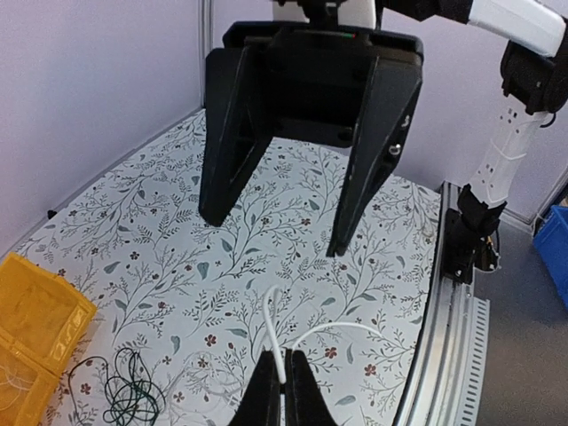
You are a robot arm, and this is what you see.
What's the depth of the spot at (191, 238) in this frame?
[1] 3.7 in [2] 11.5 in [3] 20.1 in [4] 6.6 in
3

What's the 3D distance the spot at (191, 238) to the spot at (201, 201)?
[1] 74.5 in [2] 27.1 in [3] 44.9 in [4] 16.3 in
4

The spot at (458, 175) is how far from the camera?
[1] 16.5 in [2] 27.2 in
2

